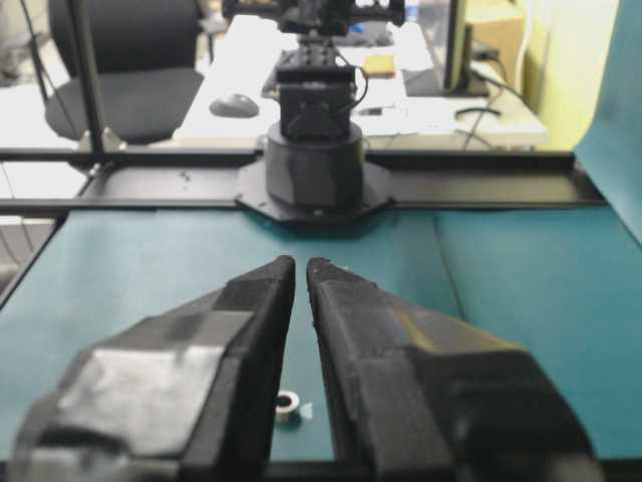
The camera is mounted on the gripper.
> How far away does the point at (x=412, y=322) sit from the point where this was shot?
9.7 centimeters
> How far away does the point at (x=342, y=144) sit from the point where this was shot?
70.3 centimeters
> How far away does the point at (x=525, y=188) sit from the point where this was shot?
84.8 centimeters
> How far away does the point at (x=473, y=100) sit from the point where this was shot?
114.5 centimeters
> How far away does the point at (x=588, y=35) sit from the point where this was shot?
169.9 centimeters
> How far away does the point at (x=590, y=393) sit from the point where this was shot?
52.8 centimeters
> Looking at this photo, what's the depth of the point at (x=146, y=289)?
64.5 centimeters
